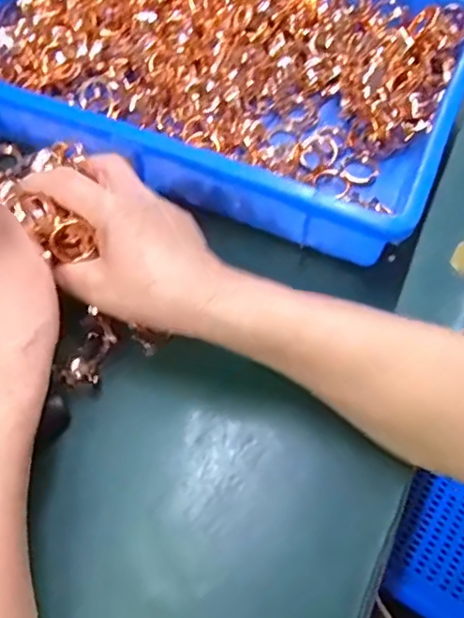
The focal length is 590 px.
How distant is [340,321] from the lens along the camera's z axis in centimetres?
30.5

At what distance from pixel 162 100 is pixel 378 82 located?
0.16 m

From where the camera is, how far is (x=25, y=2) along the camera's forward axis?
0.45m

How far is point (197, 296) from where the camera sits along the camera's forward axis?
30.6 centimetres

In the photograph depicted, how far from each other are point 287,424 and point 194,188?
6.79 inches

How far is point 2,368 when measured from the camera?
11.13 inches

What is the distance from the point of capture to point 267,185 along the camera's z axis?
14.26 inches

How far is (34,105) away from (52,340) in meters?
0.19

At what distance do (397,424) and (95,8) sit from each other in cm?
38.7

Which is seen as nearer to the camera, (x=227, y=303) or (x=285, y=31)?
(x=227, y=303)

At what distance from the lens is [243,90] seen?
45.7cm

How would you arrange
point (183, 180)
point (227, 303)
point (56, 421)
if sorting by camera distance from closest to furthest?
point (227, 303), point (56, 421), point (183, 180)

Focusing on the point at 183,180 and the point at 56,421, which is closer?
the point at 56,421

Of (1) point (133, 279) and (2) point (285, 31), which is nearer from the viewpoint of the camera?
(1) point (133, 279)

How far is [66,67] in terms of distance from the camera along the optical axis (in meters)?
0.45

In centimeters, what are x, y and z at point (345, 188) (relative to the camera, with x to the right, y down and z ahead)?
(8.1, -8.7, 42.7)

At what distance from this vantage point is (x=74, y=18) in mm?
465

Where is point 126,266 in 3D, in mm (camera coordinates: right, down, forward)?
(-57, -23, 312)

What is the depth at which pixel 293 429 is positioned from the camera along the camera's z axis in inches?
13.90

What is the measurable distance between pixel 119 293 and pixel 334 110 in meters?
0.26

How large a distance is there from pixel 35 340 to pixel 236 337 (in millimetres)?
103

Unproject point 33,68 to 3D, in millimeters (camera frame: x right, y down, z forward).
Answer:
(-154, -186, 444)

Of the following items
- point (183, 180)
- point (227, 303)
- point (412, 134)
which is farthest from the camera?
point (412, 134)
